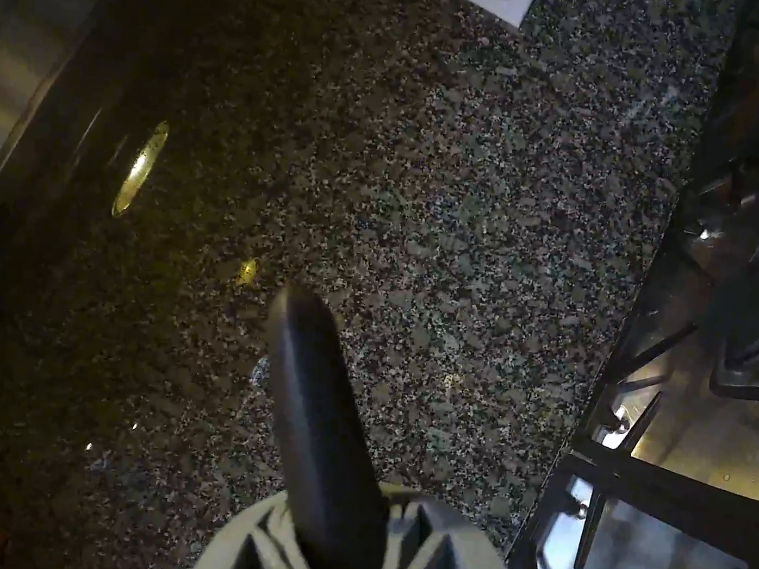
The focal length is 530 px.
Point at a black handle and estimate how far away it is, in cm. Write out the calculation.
Position in the image: (324, 431)
Edges: (282, 474), (368, 449)
Span in the image = √((368 - 282)² + (474 - 449)²) = 90 px
True span ≈ 1.8 cm
Depth = focal length · true span / span in the image = 530 · 1.8 / 90 = 10.6 cm
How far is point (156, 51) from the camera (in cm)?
51.0
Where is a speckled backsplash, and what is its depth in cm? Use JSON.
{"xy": [412, 182], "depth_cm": 53.2}
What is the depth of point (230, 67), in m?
0.52
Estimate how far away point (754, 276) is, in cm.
35.8
